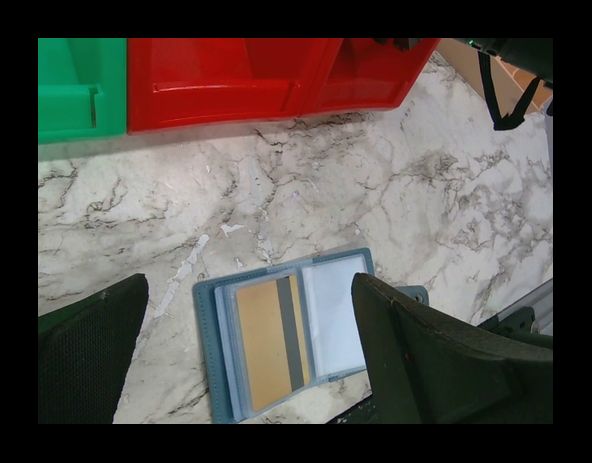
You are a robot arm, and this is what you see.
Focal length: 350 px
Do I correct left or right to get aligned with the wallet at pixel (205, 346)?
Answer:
left
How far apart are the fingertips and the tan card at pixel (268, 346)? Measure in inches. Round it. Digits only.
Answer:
5
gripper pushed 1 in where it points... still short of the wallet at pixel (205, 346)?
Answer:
No
